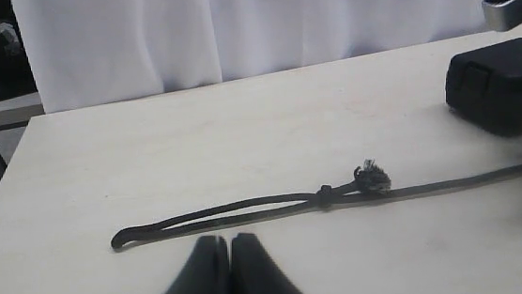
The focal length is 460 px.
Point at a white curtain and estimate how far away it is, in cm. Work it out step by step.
Location: (209, 18)
Endpoints: (22, 37), (452, 37)
Apparent size = 452 − 22 = 430 px
Physical size ≈ 62.3 cm
Distance = focal length × physical size / apparent size = 460 × 62.3 / 430 = 66.6 cm
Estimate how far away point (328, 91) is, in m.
0.614
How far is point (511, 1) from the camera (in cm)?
31.4
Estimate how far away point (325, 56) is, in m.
0.693
